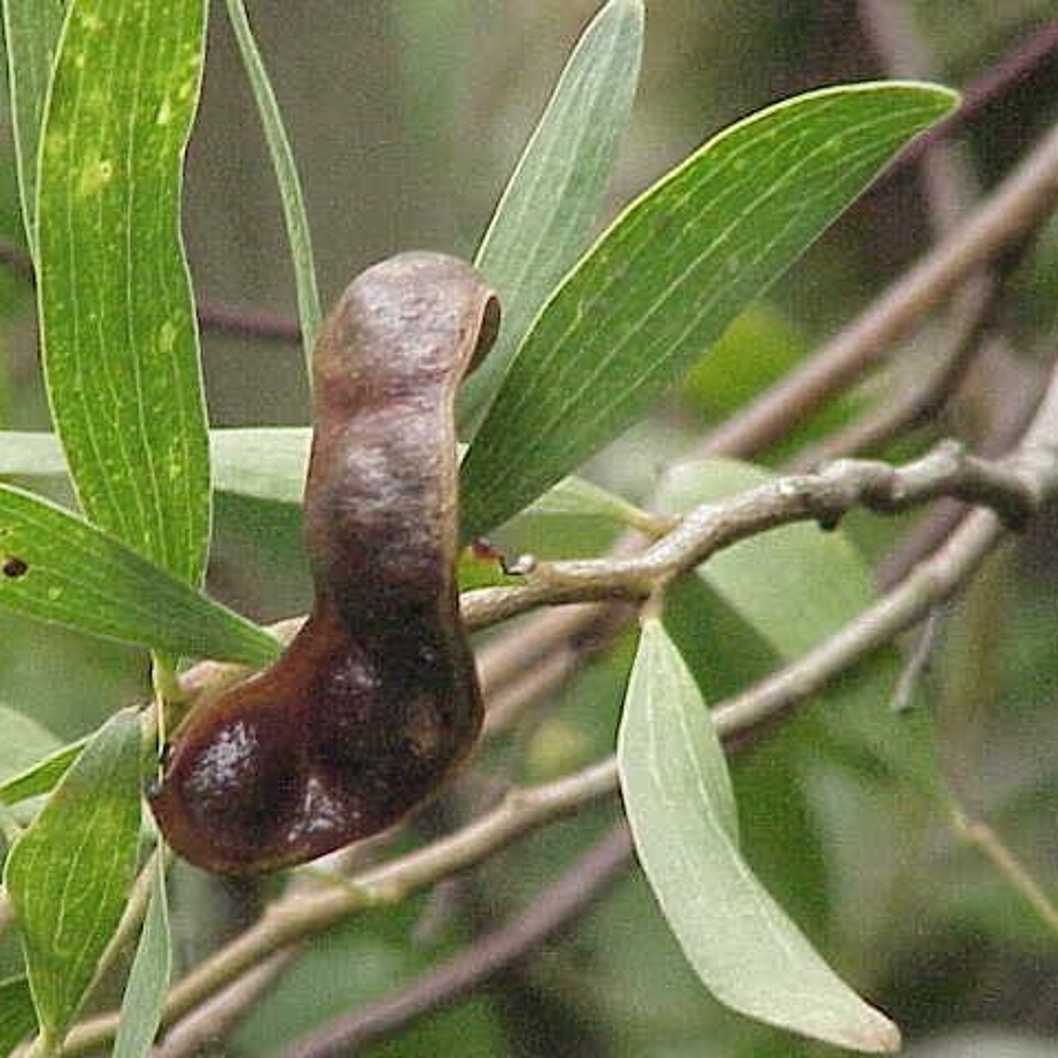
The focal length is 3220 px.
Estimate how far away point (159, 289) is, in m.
0.307
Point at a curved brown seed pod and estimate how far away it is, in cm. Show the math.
Position in the image: (366, 598)
Edge pixels: (278, 867), (450, 258)
Span in pixels = √((450 − 278)² + (867 − 258)²) = 633 px
Actual span ≈ 5.8 cm
Depth = focal length × actual span / span in pixels = 3220 × 5.8 / 633 = 29.5 cm
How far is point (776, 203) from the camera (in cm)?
32.4
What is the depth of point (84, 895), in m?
0.306
